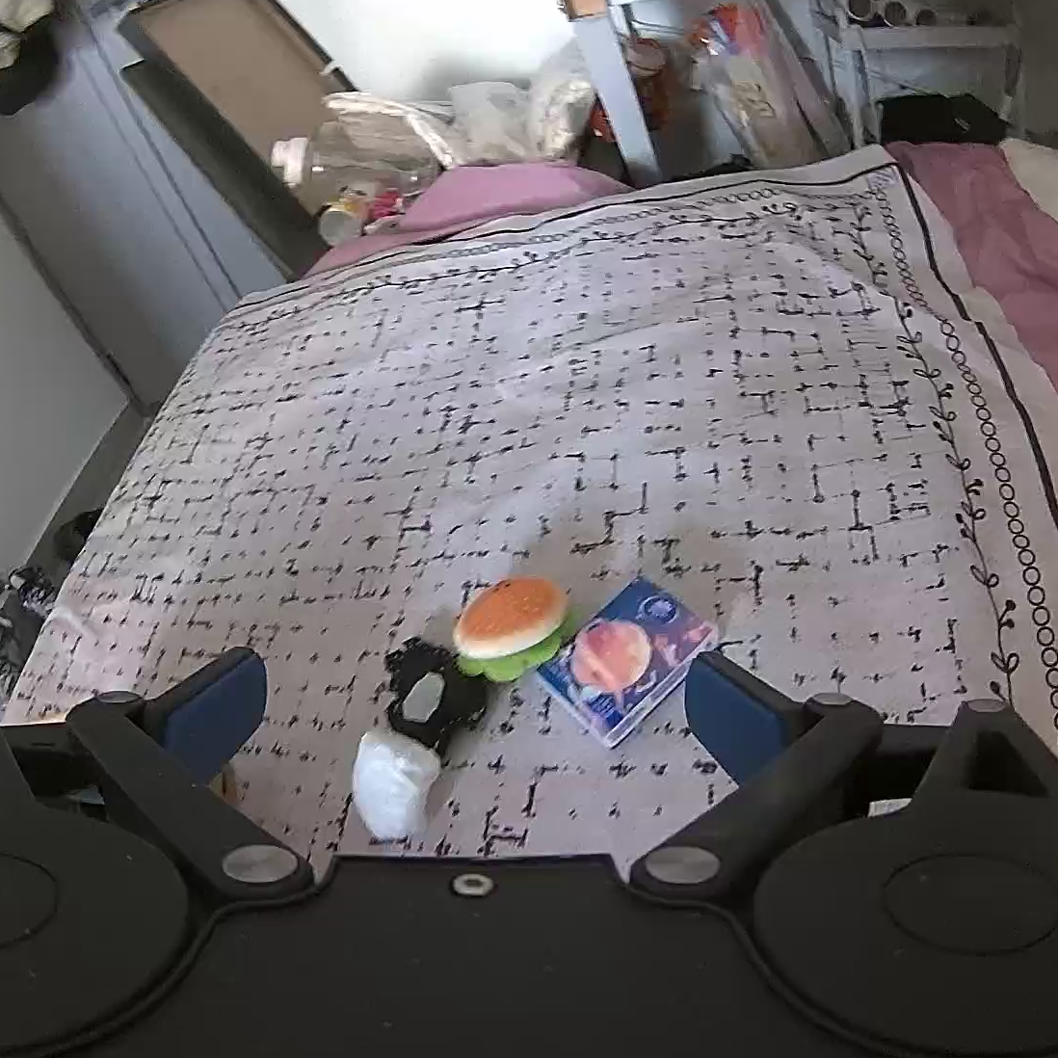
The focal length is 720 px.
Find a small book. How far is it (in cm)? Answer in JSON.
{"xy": [631, 669], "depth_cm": 29.9}
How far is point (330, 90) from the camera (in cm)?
103.9
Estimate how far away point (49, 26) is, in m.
0.97
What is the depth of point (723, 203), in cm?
56.4
